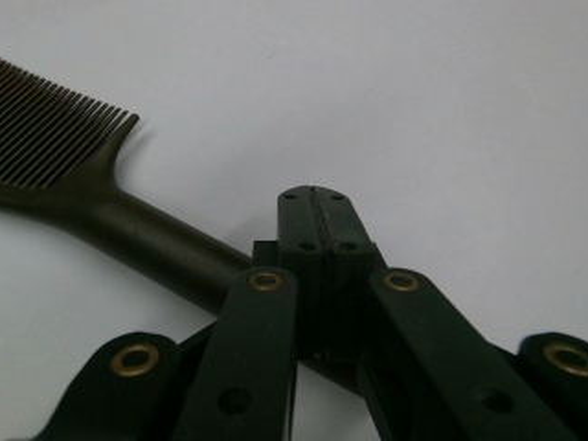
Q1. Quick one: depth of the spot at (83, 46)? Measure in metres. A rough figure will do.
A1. 0.14 metres

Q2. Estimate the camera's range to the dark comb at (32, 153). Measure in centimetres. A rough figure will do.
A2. 11 centimetres

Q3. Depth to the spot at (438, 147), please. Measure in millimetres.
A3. 143 millimetres

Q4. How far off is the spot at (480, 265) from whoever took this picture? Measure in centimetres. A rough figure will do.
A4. 13 centimetres

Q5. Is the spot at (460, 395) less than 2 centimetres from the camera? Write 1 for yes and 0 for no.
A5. 0

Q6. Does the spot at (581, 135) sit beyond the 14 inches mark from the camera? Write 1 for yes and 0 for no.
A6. 0

